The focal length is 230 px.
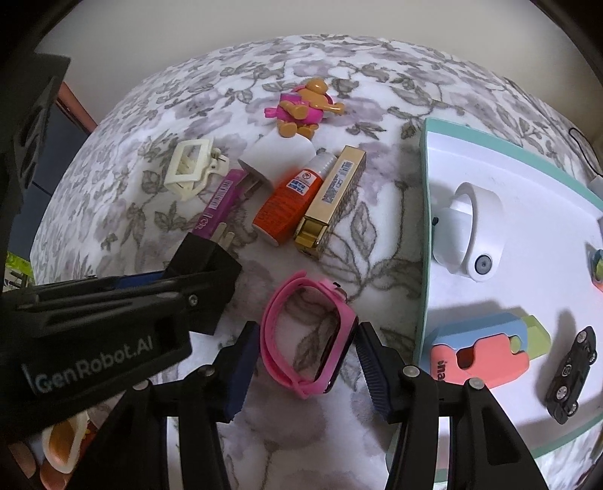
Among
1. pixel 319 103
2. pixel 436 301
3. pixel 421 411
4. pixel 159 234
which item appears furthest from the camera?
pixel 159 234

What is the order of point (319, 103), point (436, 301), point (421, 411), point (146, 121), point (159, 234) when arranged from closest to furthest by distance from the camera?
point (421, 411), point (436, 301), point (319, 103), point (159, 234), point (146, 121)

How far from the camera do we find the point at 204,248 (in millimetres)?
119

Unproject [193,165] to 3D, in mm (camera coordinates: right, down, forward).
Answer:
(-96, -86, 168)

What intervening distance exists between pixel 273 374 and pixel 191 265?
74 mm

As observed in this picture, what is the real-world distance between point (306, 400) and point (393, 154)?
0.607ft

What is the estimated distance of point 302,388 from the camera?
10.7 cm

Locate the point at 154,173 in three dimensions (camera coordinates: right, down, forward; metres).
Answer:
(-0.173, -0.105, 0.208)

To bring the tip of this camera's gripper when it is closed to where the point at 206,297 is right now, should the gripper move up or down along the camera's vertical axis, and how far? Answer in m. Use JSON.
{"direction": "up", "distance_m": 0.021}

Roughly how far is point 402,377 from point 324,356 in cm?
4.9

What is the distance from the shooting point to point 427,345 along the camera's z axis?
9.9 cm

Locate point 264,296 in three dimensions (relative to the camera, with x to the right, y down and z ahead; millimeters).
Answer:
(-26, 19, 143)

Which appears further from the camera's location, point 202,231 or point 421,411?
point 202,231

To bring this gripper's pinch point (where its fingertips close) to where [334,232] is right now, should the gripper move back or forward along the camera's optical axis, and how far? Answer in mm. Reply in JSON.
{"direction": "forward", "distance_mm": 19}

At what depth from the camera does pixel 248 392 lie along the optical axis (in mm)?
125

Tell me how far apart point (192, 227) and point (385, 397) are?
0.175m

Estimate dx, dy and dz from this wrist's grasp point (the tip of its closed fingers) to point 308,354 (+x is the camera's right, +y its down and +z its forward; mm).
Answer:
(0, 15, -1)

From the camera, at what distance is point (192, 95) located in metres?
0.263

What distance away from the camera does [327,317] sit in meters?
0.133

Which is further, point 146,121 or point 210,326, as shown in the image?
point 146,121

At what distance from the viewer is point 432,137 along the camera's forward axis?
0.474ft

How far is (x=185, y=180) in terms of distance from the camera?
0.517ft

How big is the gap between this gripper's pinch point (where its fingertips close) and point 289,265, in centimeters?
4.2

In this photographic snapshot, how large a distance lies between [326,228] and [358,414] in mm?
109

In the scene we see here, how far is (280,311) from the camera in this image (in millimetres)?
138

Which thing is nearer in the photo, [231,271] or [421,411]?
[421,411]

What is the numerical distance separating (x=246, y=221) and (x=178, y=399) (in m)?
0.128
